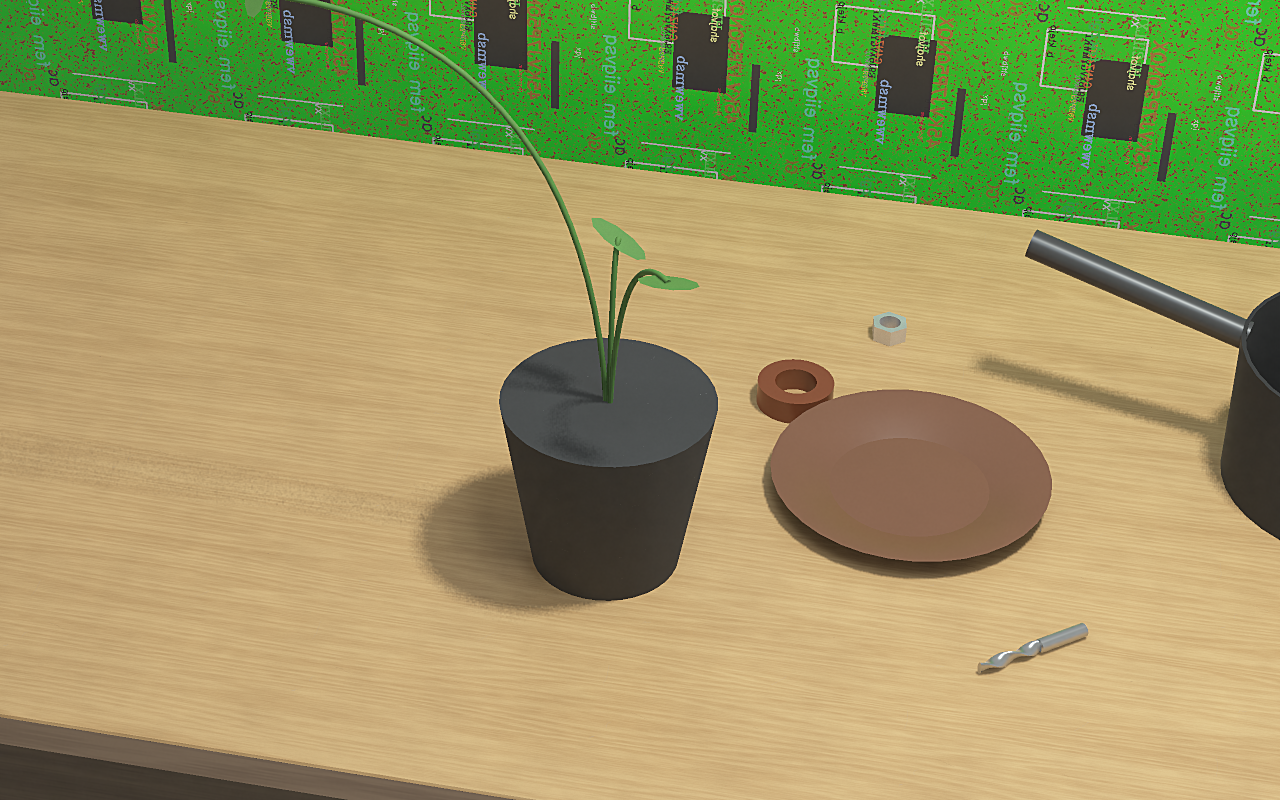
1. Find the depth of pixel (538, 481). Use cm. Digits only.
169
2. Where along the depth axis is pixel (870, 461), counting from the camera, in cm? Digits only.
188
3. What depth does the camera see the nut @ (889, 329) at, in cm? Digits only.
201
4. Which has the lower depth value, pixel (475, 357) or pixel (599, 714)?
pixel (599, 714)
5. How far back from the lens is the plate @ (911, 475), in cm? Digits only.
187
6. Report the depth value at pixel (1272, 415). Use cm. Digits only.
178
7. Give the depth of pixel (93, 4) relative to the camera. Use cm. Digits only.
235
